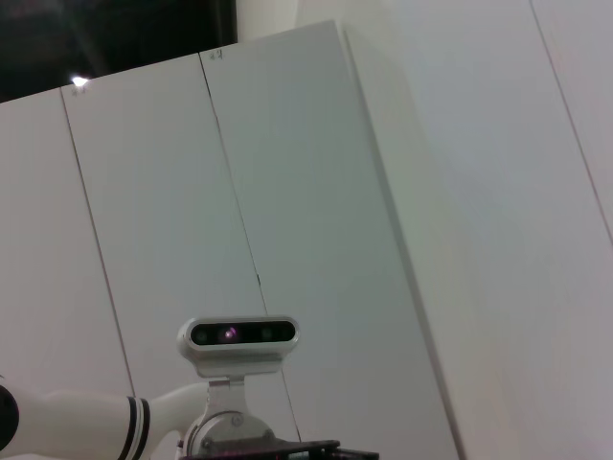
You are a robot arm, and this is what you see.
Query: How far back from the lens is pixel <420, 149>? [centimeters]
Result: 106.1
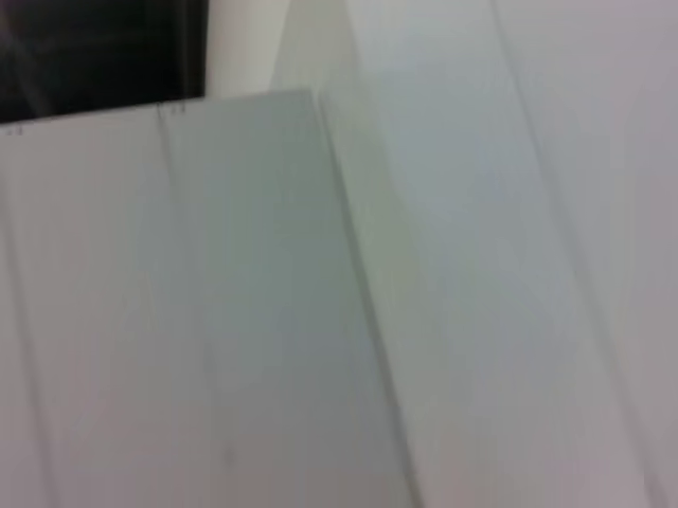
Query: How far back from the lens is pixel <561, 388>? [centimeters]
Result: 69.7
